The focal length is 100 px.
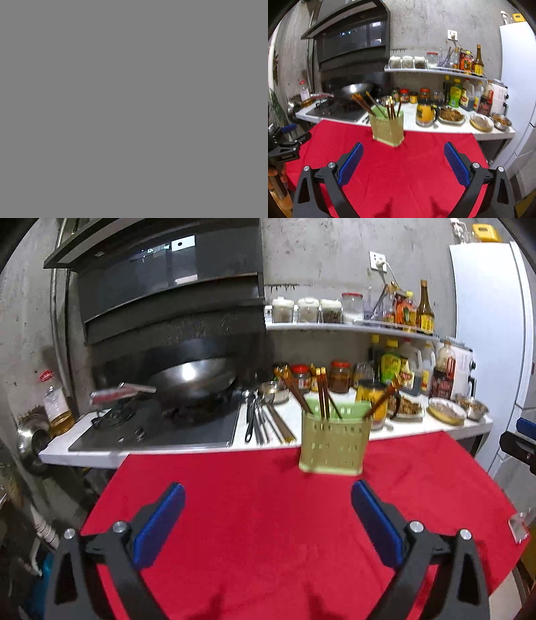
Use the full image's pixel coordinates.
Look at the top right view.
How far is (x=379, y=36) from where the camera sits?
63.6 centimetres

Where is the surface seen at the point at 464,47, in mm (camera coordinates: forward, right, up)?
(608, 508, 553)

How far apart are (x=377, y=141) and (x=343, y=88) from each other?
0.680m

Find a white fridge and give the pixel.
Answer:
(519, 83)

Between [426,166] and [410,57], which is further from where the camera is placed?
[410,57]

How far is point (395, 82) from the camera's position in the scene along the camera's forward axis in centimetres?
85.8

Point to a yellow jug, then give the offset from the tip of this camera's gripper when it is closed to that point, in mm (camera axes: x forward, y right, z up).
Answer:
[424, 113], offset (381, 107, 43)

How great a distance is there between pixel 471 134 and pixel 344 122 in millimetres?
757

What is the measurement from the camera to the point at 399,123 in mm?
397

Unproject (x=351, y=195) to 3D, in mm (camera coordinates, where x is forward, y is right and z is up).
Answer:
(212, -157, -248)

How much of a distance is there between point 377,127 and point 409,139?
0.157 m

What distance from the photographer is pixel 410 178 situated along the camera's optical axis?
0.950 ft

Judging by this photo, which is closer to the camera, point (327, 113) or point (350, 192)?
point (350, 192)

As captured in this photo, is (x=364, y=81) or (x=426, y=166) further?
(x=364, y=81)

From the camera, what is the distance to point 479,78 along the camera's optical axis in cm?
58.5

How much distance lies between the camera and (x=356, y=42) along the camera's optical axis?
2.184 ft

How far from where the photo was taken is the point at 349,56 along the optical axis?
29.95 inches

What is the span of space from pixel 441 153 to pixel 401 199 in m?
0.238

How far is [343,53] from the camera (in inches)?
28.53
